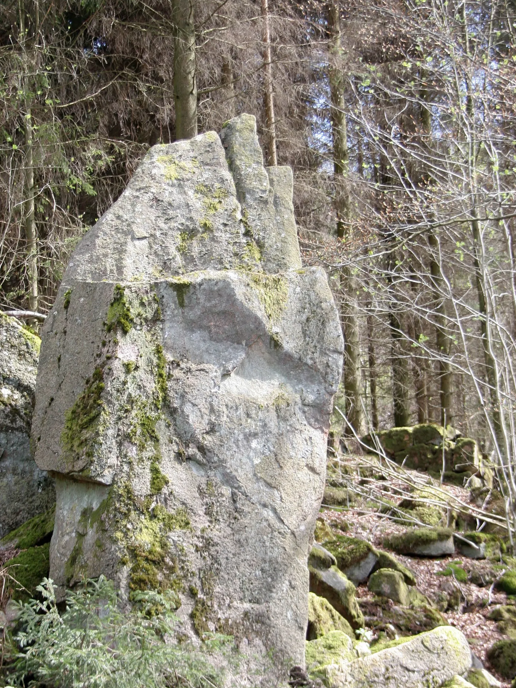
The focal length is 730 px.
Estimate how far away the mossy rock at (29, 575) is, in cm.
426.2
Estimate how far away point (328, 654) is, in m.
4.47
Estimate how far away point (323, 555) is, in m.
6.02
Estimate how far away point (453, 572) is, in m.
7.30
